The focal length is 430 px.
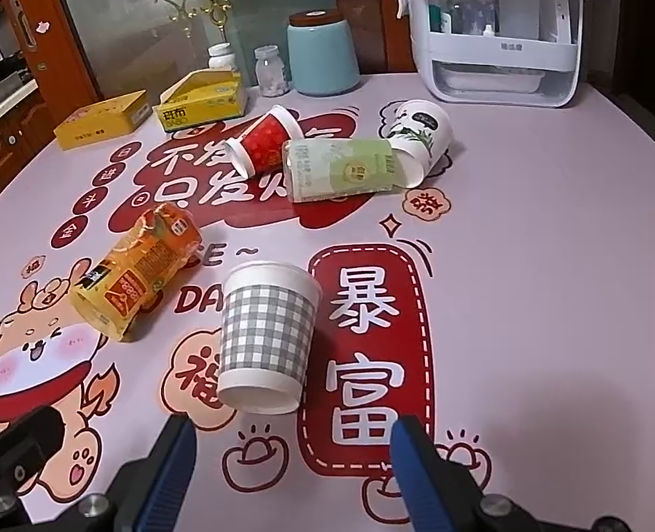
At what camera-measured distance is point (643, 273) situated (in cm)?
32.6

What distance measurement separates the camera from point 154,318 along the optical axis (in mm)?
348

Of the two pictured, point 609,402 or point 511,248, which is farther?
point 511,248

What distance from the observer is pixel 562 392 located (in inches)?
10.17

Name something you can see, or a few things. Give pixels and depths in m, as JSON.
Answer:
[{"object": "white panda cup", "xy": [419, 130], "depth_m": 0.417}, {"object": "pale green cup", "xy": [343, 168], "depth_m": 0.400}, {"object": "orange-yellow cup", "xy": [135, 279], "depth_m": 0.323}, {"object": "red cup", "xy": [267, 141], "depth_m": 0.460}]

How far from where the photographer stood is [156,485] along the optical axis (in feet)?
0.266

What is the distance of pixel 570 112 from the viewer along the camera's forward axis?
567 millimetres

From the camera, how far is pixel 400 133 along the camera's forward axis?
41.8 centimetres

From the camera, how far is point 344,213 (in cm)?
42.2

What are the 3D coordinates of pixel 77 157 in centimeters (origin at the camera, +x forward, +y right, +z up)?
(65.3, -44.5, 20.9)

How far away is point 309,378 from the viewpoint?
0.291 meters

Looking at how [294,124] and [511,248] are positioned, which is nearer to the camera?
[511,248]

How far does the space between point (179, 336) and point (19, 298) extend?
24.4 centimetres

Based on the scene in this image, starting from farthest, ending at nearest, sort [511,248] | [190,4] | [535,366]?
1. [190,4]
2. [511,248]
3. [535,366]

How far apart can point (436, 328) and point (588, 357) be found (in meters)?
0.126

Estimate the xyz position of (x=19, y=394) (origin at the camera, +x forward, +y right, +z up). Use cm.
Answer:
(30.0, -28.3, -11.2)

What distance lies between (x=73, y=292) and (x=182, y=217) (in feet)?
0.389

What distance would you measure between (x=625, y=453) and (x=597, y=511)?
0.049 metres
